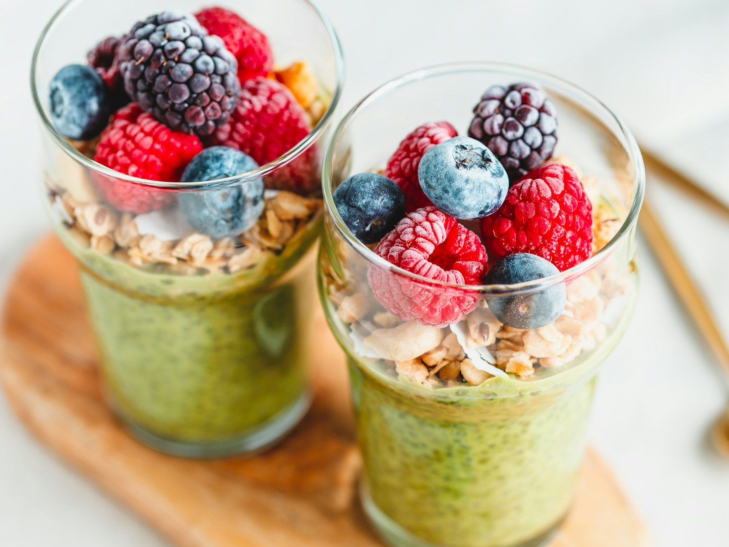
what is distance of the coconut flake at 476,352 to the camera
Give it in centimeters.
28.1cm from the camera.
Depth reading at the frosted raspberry at 432,262? Give it in centimeters.
It's roughly 27.9cm from the lens.
Camera distance of the blackberry at 179,73? Give it in centimeters.
29.6cm or so.
Measure the blueberry at 224,198 to pixel 171,165, straight line. Give it in centimeters.
About 1.4cm.
What's the z-distance of the blueberry at 224,198 from the camera? Give it in centimeters.
About 29.8cm from the camera.
Compute the norm of the vector from the blackberry at 179,73 to the coconut flake at 476,352. Give it in centimeters.
Somewhere around 8.0cm.
